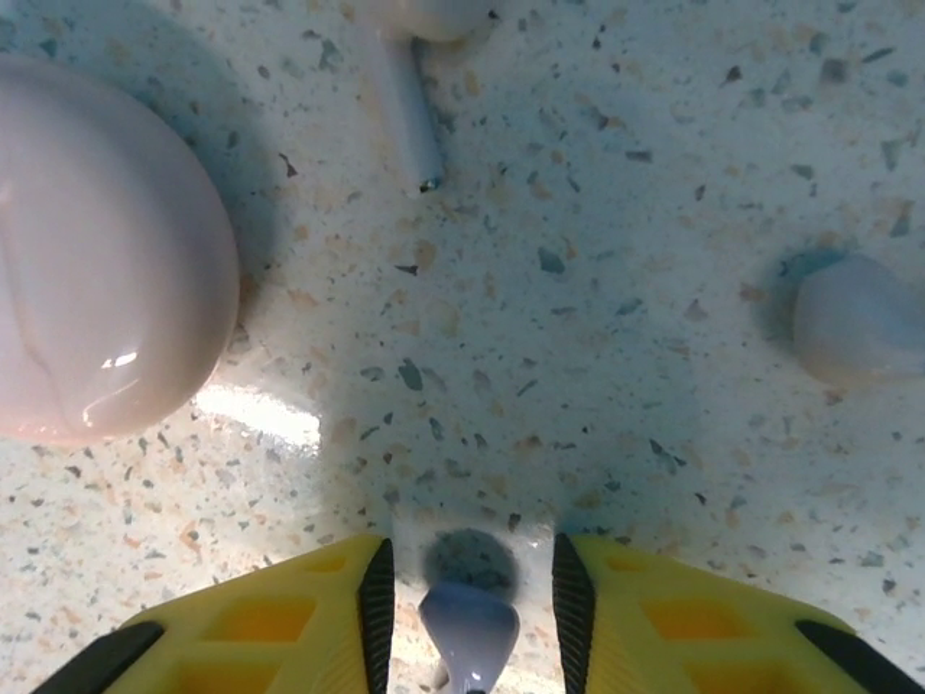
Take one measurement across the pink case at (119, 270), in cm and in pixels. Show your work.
Actual span: about 4.3 cm
Edges: (119, 91), (119, 434)
Span in the image = 434 - 91 = 343 px
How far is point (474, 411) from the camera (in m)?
0.09
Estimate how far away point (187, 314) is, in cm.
6.9
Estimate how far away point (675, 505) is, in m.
0.09
